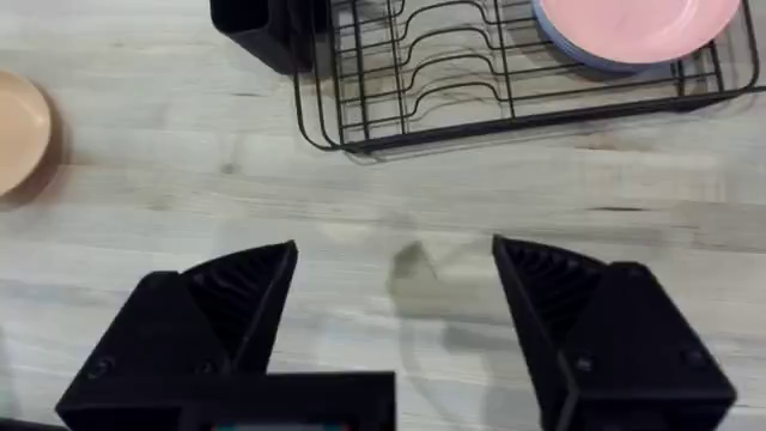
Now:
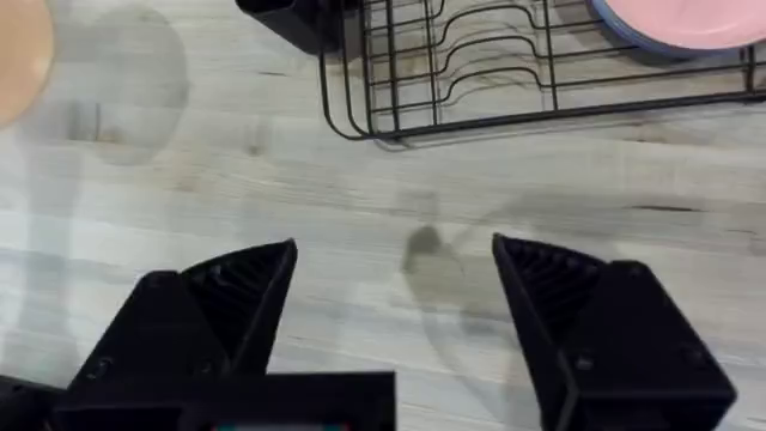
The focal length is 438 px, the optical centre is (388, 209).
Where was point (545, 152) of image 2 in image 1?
[506, 161]
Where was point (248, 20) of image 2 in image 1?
[222, 44]
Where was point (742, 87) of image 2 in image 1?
[677, 96]
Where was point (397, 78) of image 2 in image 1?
[367, 96]
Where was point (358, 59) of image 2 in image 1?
[329, 80]
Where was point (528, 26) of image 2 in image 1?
[485, 47]
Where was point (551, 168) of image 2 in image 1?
[512, 175]
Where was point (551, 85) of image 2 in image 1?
[508, 99]
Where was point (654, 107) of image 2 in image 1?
[601, 117]
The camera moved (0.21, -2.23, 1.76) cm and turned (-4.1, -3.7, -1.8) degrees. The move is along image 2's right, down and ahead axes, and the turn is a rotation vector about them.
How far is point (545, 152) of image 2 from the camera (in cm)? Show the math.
Match in image 1: (506, 161)
Lens distortion: small
Without the rotation = (506, 161) rotated by (4.1, 3.7, 1.8) degrees = (540, 132)
Shift in y = 132 - 152 = -20 px
Pixels from centre = 132 - 209 = -77 px
Depth = (focal length * move down - pixels from centre * move ahead) / shift = (438 * (-2.23) - (-77) * 1.76) / (-20) = (-976.74 - (-135.52)) / (-20) = -841.22 / (-20) = 42.1 cm
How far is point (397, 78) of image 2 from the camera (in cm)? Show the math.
Match in image 1: (367, 96)
Lens distortion: small
Without the rotation = (367, 96) rotated by (4.1, 3.7, 1.8) degrees = (399, 62)
Shift in y = 62 - 78 = -16 px
Pixels from centre = 62 - 209 = -147 px
Depth = (focal length * move down - pixels from centre * move ahead) / shift = (438 * (-2.23) - (-147) * 1.76) / (-16) = (-976.74 - (-258.72)) / (-16) = -718.02 / (-16) = 44.9 cm
